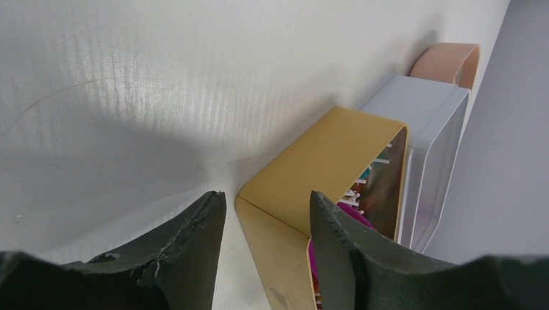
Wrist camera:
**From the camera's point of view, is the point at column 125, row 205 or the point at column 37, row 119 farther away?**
The point at column 125, row 205.

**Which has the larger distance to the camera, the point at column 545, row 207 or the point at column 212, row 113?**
The point at column 545, row 207.

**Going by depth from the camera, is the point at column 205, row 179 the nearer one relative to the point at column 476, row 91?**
Yes.

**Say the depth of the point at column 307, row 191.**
~16.9 cm.

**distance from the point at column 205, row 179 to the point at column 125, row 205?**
~4.1 cm.

